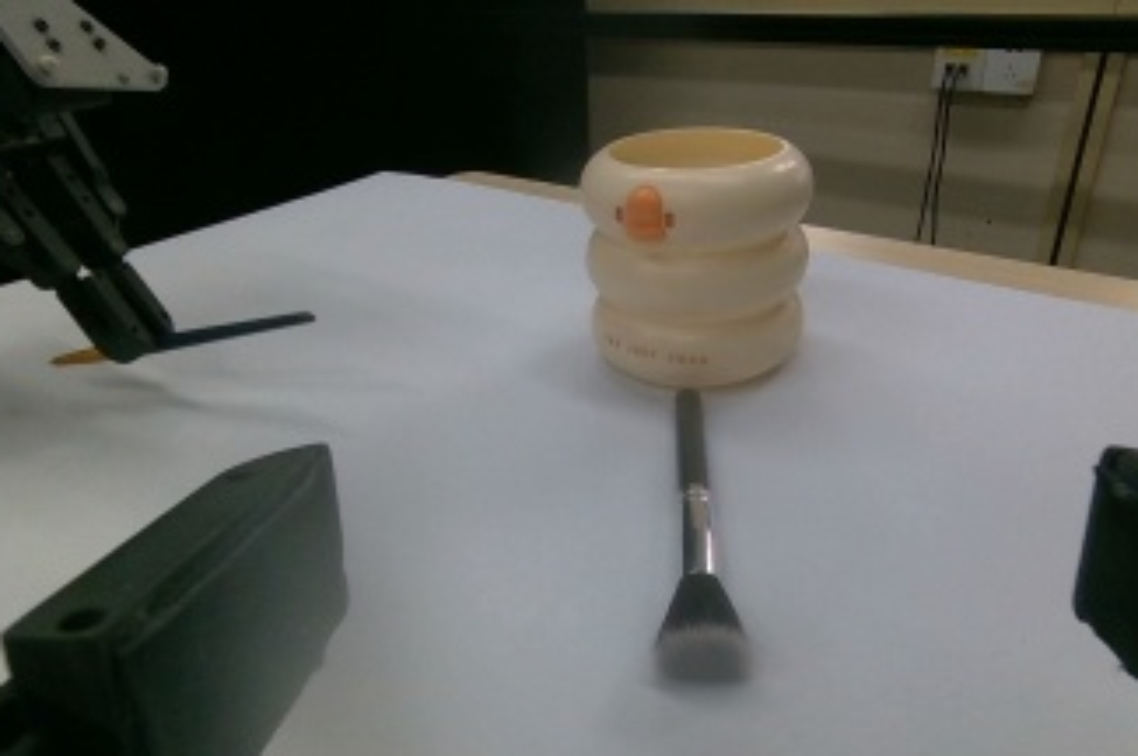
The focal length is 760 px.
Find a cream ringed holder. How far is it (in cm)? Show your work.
Position in the image: (698, 253)
Opposite edges: (590, 259), (807, 259)
Size in the image = 807 - 590 = 217 px
Actual size ~ 9.6 cm
Depth = focal length * actual size / size in the image = 760 * 9.6 / 217 = 33.6 cm
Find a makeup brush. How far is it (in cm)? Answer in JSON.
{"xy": [695, 526], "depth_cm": 25.5}
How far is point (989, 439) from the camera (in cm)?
30.6
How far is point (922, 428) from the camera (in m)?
0.315
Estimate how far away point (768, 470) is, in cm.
29.6
